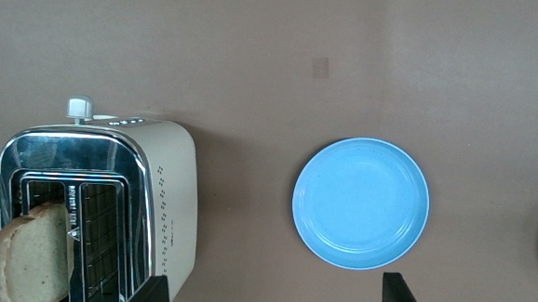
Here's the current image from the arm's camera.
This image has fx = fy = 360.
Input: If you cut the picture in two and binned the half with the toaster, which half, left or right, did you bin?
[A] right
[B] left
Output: [B]
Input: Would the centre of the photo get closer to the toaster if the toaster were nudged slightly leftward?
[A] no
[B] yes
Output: [A]
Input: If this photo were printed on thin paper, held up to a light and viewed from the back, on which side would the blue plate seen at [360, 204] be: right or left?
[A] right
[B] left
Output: [B]
